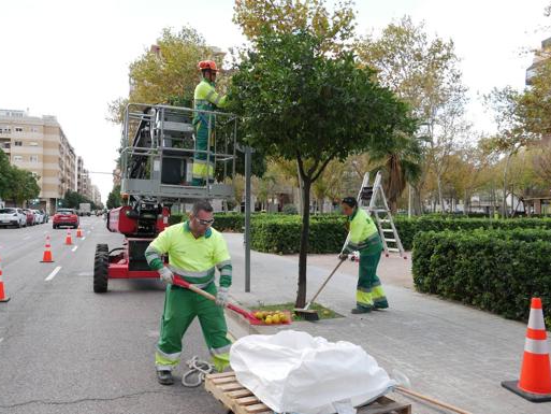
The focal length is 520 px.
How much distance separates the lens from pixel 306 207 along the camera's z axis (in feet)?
24.8

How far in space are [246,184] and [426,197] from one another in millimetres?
62705

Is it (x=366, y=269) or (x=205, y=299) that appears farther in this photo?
(x=366, y=269)

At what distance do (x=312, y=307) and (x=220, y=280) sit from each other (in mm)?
3326

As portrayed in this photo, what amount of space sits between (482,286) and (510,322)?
847 mm

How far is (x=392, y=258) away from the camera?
16333 mm

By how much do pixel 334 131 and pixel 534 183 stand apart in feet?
155

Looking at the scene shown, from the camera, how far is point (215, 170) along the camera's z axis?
9.01 m

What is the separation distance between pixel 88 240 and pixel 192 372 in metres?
22.9

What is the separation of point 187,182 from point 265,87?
2.81 metres

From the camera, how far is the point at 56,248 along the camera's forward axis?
2012 centimetres

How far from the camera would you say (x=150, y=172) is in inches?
336

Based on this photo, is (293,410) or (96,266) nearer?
(293,410)

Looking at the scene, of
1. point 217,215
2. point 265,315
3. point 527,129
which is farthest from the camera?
point 217,215

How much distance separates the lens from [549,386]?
432cm

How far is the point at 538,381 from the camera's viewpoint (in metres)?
4.31

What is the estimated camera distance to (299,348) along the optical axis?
3.75 metres

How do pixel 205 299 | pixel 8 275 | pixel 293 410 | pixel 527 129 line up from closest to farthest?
pixel 293 410 < pixel 205 299 < pixel 8 275 < pixel 527 129

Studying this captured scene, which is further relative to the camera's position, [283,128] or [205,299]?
[283,128]

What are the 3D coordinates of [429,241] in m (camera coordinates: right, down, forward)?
(2.67, 0.60, 9.20)

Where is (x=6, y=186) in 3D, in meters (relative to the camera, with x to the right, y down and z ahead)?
(-25.42, -1.93, 48.59)

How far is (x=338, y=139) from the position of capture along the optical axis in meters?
7.13

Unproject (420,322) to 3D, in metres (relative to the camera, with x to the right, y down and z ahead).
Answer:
(1.94, 1.54, 7.09)
